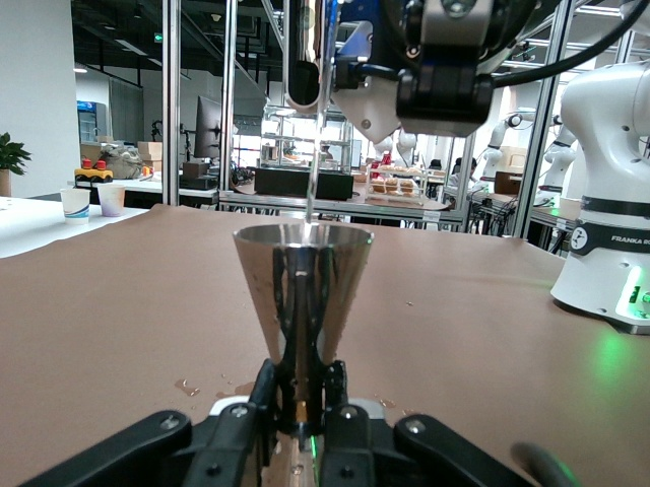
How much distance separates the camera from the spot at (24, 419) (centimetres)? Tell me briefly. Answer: Close to 29.9 centimetres.
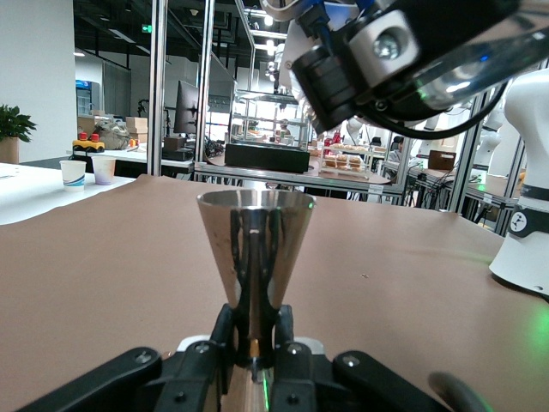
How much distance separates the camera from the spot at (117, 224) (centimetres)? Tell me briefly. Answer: Close to 70.8 centimetres.
